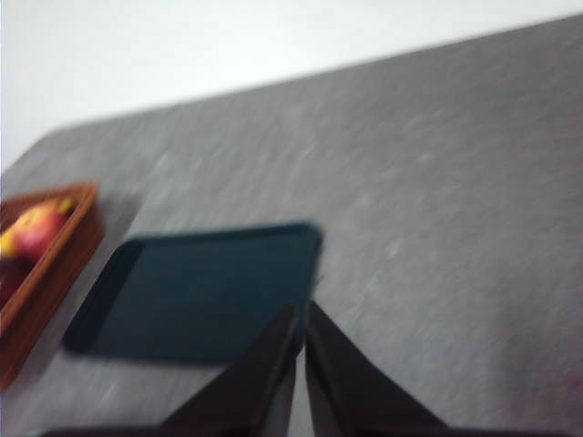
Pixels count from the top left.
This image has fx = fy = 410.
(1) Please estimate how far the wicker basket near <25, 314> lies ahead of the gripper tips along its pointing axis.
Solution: That'd be 26.4 centimeters.
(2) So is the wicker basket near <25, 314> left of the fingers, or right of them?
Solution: Left, that's it.
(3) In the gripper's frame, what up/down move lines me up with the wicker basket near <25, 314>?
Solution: Go 18.1 centimeters down.
